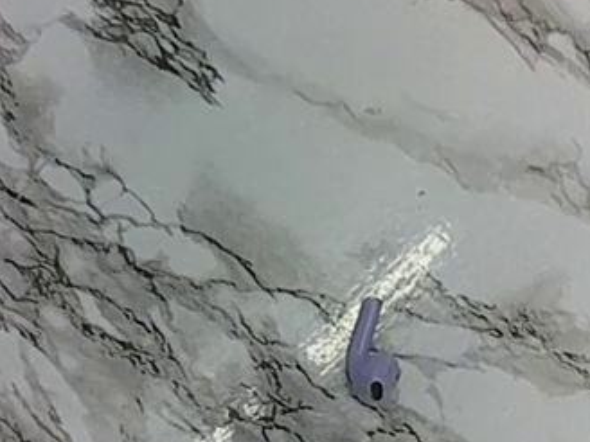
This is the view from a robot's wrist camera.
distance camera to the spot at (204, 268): 19.8 cm.
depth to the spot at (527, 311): 19.6 cm.
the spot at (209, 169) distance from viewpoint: 20.7 cm.
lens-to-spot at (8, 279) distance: 19.6 cm.
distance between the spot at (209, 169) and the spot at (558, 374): 13.6 cm.
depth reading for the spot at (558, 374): 19.0 cm.
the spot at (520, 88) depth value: 21.7 cm.
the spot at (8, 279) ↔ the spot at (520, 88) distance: 19.6 cm.
